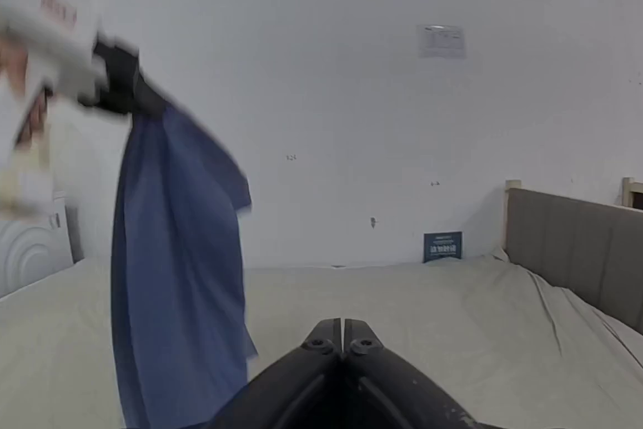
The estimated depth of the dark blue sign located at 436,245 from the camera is 1.332 metres.
